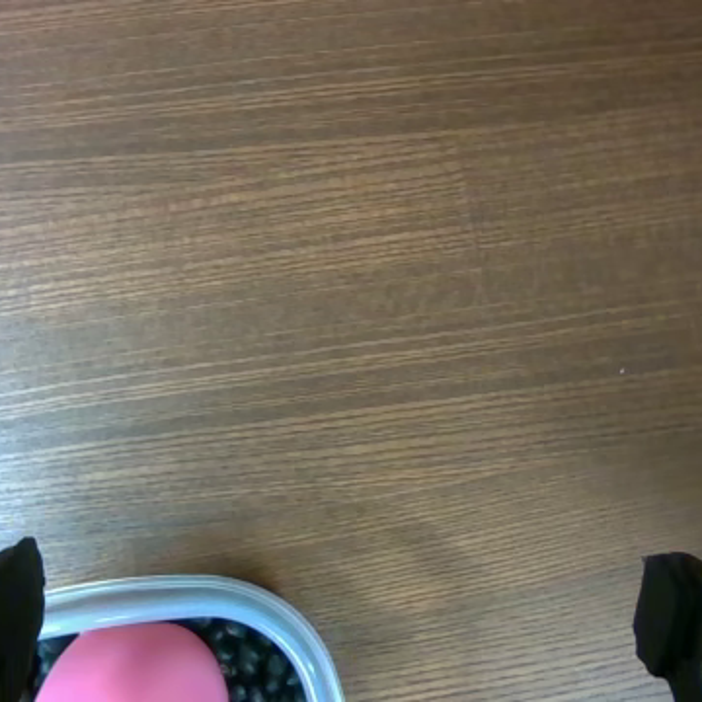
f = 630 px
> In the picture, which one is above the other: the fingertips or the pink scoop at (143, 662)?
the fingertips
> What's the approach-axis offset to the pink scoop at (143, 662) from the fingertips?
~70 mm
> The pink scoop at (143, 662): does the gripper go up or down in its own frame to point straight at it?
down
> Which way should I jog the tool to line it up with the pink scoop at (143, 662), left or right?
left
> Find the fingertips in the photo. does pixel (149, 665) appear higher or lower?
lower
